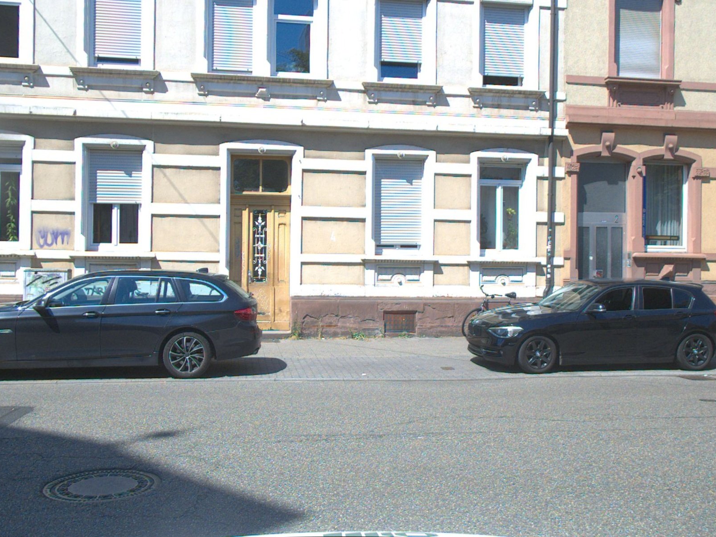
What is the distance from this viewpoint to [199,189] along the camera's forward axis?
49.3 ft

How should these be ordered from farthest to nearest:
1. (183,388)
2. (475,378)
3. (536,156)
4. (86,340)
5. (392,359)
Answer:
(536,156)
(392,359)
(475,378)
(86,340)
(183,388)

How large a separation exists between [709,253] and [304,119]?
9771 millimetres

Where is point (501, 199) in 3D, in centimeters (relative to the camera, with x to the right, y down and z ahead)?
(324, -148, 1639)

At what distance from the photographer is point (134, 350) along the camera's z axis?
398 inches

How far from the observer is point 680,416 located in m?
7.54

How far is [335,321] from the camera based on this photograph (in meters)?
15.3

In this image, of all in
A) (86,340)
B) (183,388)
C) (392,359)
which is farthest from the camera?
(392,359)

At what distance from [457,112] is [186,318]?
831 cm

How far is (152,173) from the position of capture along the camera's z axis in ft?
48.5

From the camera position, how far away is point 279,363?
11.9m

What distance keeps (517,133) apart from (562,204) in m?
1.86

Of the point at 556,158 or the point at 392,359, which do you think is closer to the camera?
the point at 392,359

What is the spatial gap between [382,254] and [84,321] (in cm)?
740

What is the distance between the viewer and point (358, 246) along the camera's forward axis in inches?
613

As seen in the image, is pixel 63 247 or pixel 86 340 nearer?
pixel 86 340

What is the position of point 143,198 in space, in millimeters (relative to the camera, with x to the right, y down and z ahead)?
(-4456, -1376, 14896)

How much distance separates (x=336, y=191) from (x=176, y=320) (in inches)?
240

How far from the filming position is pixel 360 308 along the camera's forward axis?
15.5 m

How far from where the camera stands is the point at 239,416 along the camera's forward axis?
24.0ft

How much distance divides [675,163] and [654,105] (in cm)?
138

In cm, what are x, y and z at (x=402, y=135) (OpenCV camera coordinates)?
(96, -276, 1573)

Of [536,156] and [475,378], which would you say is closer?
[475,378]
